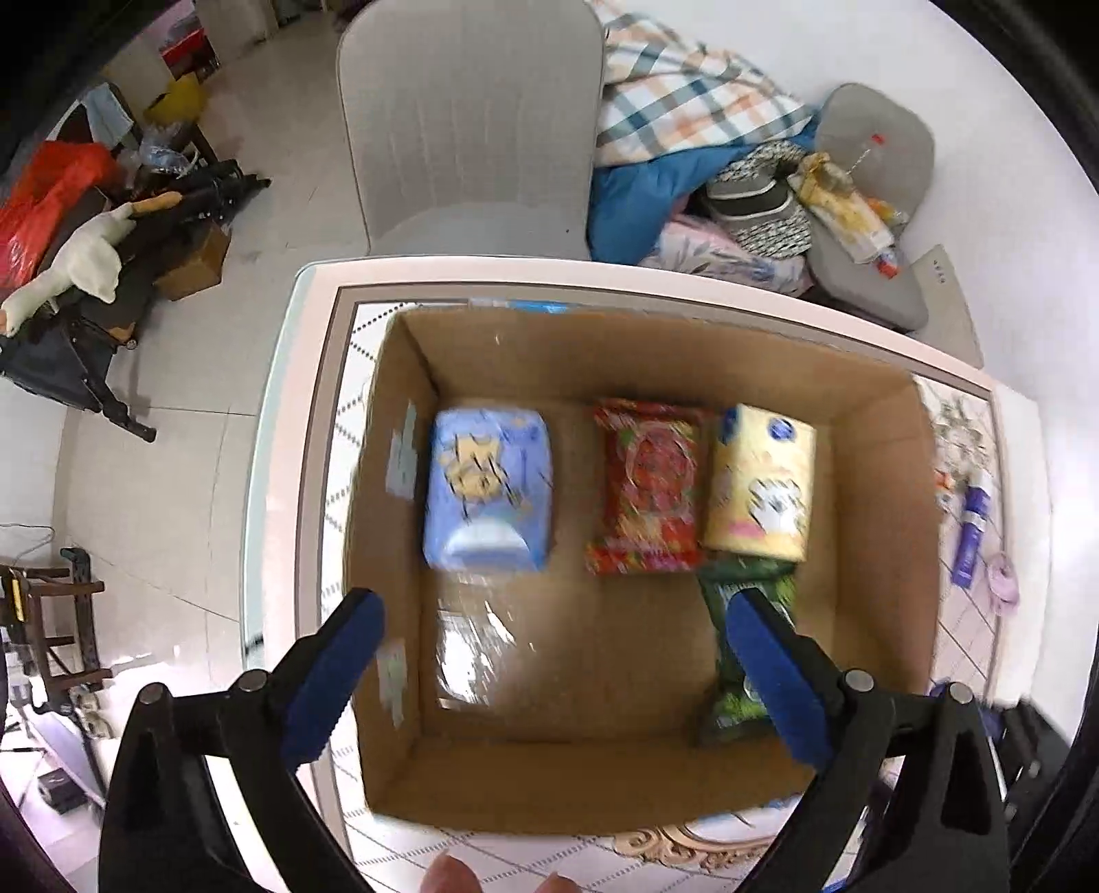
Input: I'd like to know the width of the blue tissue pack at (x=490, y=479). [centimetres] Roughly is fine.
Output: 7 centimetres
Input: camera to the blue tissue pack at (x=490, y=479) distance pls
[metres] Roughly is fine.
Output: 0.24 metres
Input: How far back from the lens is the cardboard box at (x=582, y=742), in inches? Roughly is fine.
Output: 10 inches
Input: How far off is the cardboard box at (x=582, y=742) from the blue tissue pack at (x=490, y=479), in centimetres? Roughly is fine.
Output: 19 centimetres
